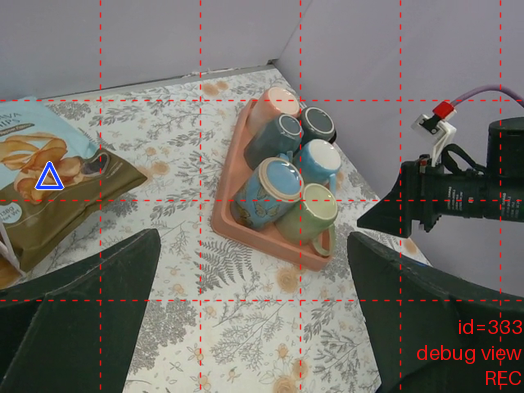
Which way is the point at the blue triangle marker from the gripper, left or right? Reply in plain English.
left
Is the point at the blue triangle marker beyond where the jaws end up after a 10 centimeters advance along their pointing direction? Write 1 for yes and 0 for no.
1
